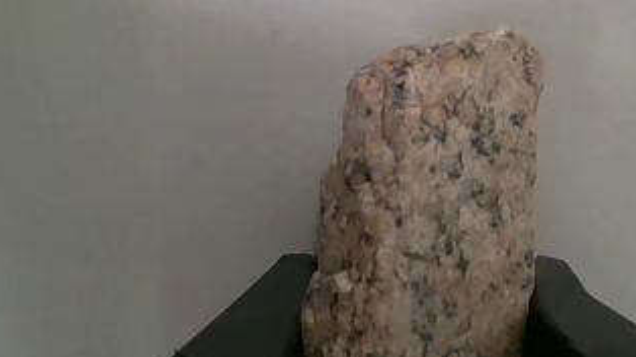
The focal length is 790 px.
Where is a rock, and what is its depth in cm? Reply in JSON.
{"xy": [420, 287], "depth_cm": 7.9}
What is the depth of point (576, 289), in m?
0.09
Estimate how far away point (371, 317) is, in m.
0.08
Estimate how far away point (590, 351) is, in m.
0.08
